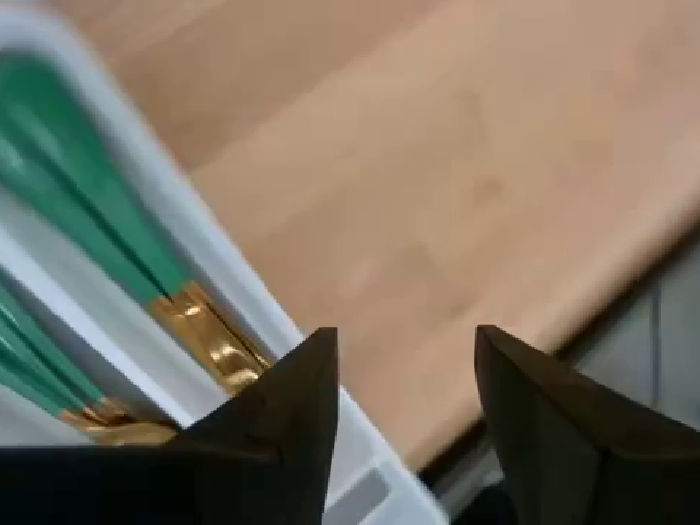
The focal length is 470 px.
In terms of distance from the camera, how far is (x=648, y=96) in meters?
0.335

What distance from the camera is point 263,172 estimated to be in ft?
0.711

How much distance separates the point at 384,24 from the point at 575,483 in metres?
0.210

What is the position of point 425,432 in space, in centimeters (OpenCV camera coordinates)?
(5.8, 13.1, 35.9)

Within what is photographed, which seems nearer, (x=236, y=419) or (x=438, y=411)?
(x=236, y=419)

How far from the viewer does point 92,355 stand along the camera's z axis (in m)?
0.187

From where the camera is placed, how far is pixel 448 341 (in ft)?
1.084

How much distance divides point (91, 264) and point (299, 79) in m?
0.116

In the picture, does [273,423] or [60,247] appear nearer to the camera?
[273,423]

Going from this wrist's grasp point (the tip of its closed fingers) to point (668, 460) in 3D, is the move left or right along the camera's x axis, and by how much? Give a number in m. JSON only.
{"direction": "right", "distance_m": 0.022}

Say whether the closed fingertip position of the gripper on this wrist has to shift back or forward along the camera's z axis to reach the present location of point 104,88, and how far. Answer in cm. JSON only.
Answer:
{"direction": "forward", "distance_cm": 3.1}

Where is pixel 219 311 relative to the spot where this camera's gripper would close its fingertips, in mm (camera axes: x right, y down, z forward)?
(-69, 2, 96)

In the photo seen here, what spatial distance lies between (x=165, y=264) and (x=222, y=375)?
68mm

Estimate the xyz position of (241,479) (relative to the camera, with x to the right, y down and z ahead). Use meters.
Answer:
(-0.010, 0.020, 0.044)

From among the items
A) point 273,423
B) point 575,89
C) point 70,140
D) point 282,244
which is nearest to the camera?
point 273,423

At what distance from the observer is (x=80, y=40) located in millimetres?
166

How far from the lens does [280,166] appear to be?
22.0cm

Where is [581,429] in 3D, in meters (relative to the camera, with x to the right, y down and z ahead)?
(0.031, 0.023, 0.062)

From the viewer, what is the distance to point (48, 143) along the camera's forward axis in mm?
157

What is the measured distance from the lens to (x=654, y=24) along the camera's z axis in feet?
1.007

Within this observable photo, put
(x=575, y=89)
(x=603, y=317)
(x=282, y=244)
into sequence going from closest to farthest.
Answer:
(x=282, y=244) < (x=575, y=89) < (x=603, y=317)

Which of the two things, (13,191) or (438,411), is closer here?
(13,191)

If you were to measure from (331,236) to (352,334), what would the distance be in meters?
0.067

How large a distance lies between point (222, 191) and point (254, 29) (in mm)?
68

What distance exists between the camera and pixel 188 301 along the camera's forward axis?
0.202 meters

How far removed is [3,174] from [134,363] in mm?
82

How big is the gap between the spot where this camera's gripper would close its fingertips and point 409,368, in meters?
0.220
